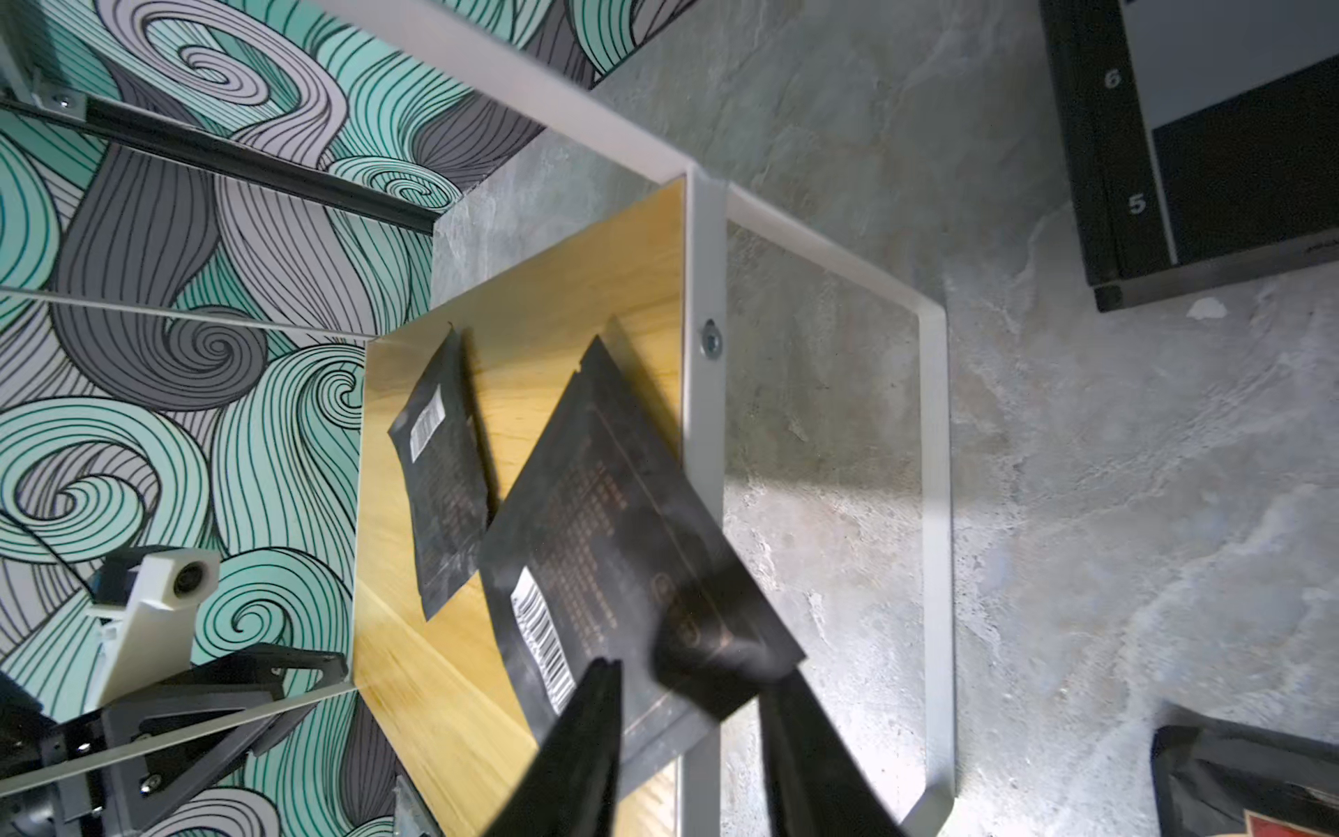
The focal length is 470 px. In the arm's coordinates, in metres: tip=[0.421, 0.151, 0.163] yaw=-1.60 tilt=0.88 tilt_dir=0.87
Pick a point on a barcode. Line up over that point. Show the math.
Barcode: at (527, 600)
Going straight down, the gripper lands at: (683, 680)
Error right in the picture ≈ -0.052 m
Error up in the picture ≈ 0.004 m
Picture right, in the arm's axes = (cos(yaw), sin(yaw)) = (cos(-1.60), sin(-1.60)) = (-0.029, -1.000)
Picture up, in the arm's axes = (-sin(yaw), cos(yaw)) = (1.000, -0.029)
Move = error right × picture right + error up × picture up = -0.052 × (-0.029, -1.000) + 0.004 × (1.000, -0.029) = (0.006, 0.052) m
Target = tip + move = (0.421, 0.151) + (0.006, 0.052) = (0.427, 0.203) m
Distance to move = √(0.006² + 0.052²) = 0.052 m
Lined up before the move (within 0.02 m)? 0.052 ≥ 0.02, so no
